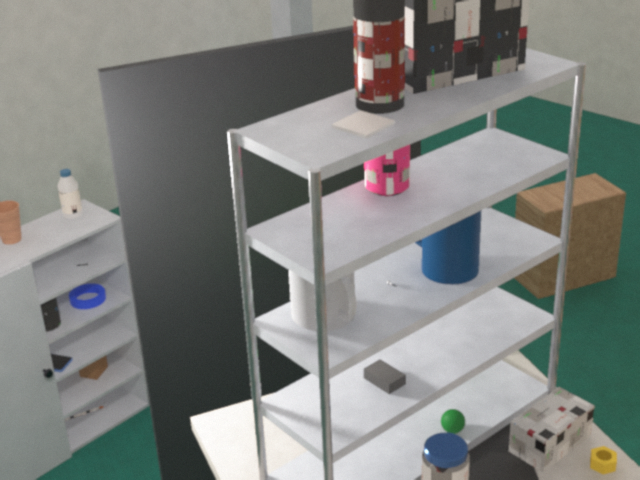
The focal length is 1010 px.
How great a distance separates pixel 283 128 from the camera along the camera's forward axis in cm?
127.1

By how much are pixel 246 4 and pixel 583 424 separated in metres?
3.390

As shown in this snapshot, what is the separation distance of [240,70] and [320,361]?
2.365ft

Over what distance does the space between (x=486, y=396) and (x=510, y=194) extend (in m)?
0.426

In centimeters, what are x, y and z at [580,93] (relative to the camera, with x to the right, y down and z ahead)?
(37.4, -21.1, 144.7)

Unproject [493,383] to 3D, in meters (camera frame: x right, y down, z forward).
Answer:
(0.299, 0.247, 1.734)

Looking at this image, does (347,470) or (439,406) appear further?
(439,406)

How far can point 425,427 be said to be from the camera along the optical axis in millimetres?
1641

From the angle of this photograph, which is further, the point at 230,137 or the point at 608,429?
the point at 608,429

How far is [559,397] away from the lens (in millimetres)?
1622

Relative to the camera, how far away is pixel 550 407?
1.602 metres

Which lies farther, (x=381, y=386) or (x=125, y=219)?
(x=125, y=219)

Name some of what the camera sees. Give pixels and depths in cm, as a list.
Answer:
- jar (445, 458): 138.8 cm
- box (551, 429): 155.6 cm

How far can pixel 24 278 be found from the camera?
267.0 centimetres

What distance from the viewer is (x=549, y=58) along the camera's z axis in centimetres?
145.7

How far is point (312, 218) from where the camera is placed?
3.896 feet

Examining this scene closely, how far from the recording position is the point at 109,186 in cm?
435.1

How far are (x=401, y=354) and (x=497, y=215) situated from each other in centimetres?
28.6
